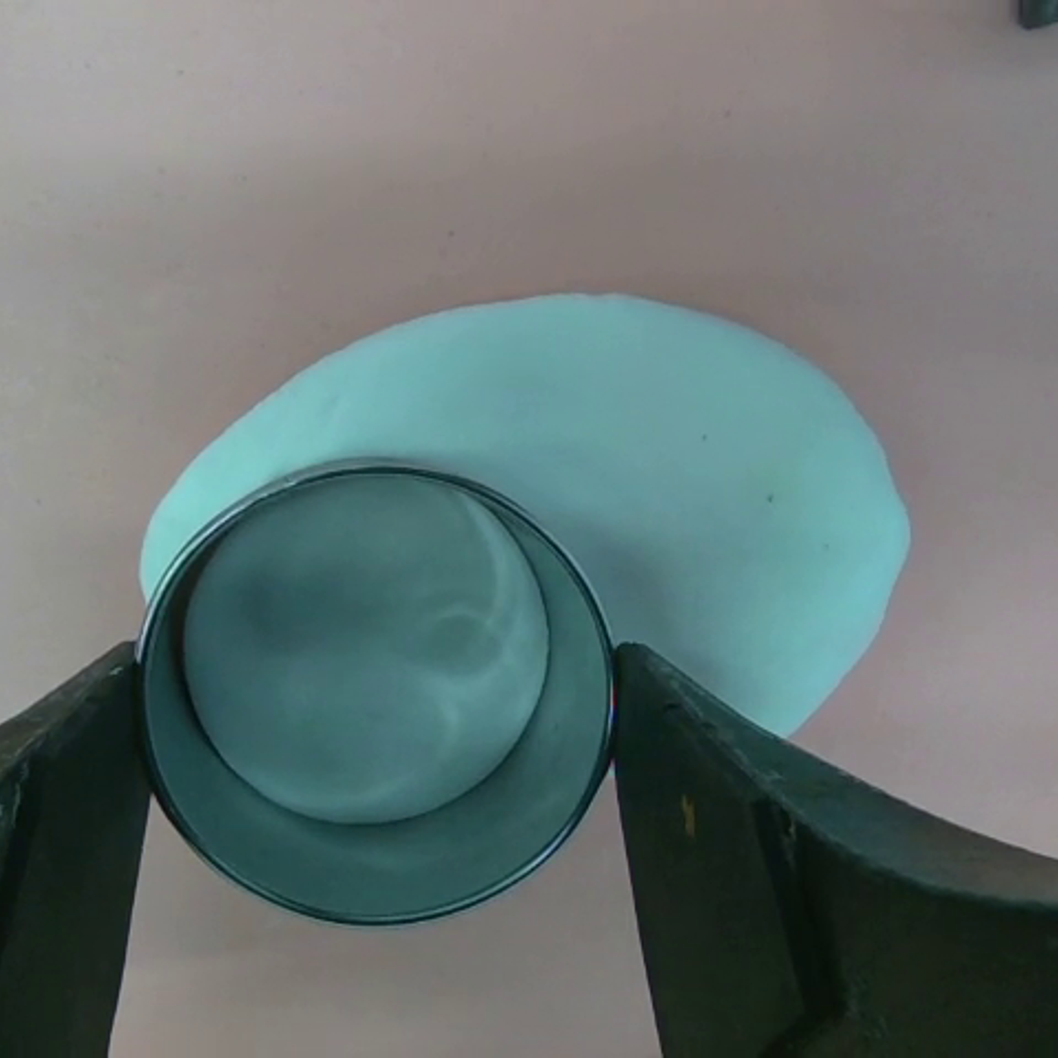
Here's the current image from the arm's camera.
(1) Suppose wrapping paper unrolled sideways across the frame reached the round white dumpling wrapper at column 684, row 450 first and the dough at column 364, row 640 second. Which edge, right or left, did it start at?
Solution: right
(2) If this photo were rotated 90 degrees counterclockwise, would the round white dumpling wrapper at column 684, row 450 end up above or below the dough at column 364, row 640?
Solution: above
